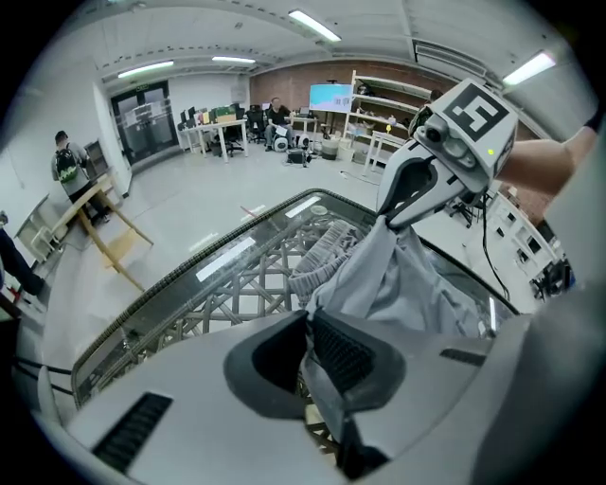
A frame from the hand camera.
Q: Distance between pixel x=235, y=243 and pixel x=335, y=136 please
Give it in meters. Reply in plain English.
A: Around 3.35 m.
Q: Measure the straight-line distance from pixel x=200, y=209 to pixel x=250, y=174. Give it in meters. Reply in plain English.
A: About 0.99 m apart.
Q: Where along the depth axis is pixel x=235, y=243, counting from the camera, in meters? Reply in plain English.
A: I'd say 0.21 m.
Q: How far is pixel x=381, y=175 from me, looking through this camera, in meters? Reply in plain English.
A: Somewhere near 2.36 m.
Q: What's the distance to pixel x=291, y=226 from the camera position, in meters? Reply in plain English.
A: That's 0.25 m.
